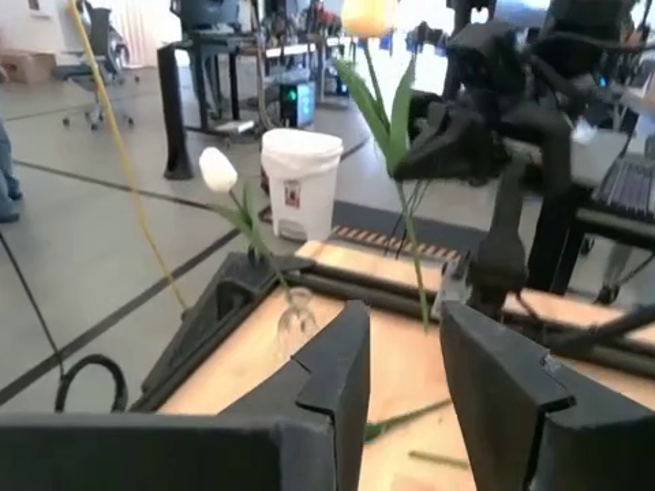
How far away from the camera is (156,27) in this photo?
4907 millimetres

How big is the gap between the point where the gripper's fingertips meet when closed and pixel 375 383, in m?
0.53

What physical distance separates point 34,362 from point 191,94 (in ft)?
11.45

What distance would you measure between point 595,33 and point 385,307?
522 millimetres

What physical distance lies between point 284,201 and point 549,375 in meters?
2.58

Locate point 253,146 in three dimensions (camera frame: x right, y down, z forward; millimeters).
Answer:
(-703, -945, 4306)

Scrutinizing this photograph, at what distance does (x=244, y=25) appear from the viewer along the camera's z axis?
4.35m

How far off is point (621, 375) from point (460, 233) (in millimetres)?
2359

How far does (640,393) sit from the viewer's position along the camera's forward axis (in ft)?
1.95

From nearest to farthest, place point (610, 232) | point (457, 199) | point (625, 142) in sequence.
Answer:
point (610, 232) → point (625, 142) → point (457, 199)

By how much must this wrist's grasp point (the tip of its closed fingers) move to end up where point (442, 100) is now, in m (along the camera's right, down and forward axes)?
(0.086, -0.152, 0.287)

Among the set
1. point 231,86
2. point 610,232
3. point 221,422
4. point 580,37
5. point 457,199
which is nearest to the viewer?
point 221,422

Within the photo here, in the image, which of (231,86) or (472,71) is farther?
(231,86)

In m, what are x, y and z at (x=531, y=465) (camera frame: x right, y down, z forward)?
(0.028, 0.030, 0.058)

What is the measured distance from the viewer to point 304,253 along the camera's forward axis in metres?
0.92

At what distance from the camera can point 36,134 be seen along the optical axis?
4442 millimetres

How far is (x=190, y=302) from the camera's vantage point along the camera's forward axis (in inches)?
86.74

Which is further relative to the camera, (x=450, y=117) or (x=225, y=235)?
(x=225, y=235)

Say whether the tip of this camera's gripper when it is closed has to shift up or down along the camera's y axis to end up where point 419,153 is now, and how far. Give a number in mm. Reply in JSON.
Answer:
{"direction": "up", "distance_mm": 94}

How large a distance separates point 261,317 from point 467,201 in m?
2.99

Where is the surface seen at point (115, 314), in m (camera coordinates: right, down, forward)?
(-0.967, 0.316, 2.093)

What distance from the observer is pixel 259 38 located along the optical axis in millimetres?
4443

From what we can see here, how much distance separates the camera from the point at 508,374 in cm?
6.5

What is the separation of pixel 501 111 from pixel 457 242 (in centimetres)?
256.6

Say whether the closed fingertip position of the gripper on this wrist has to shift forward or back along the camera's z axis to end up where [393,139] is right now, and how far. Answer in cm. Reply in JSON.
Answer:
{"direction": "forward", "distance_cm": 24.1}

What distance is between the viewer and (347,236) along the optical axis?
2796mm

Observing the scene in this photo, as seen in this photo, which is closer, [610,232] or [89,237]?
[610,232]
